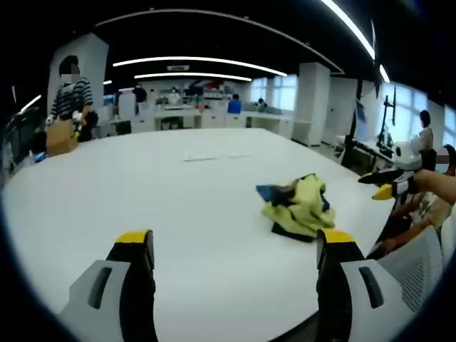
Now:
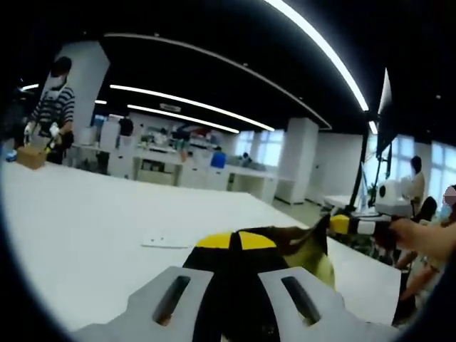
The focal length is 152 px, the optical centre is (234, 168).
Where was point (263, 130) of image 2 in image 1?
[276, 76]
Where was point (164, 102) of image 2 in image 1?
[171, 64]
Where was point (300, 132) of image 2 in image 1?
[312, 76]
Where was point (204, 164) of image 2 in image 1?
[221, 112]
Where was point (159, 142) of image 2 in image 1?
[174, 101]
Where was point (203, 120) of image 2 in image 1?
[214, 73]
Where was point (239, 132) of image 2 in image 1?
[252, 80]
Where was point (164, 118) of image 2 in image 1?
[174, 79]
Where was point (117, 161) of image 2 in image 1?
[139, 125]
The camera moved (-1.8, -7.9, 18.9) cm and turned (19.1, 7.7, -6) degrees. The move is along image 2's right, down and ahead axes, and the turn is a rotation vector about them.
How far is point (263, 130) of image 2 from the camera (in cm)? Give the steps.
In image 1: (276, 76)
Lens distortion: too large to triangulate
Depth ≈ 564.5 cm
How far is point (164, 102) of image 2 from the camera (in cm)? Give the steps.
In image 1: (171, 64)
Lens distortion: too large to triangulate
Depth ≈ 470.7 cm
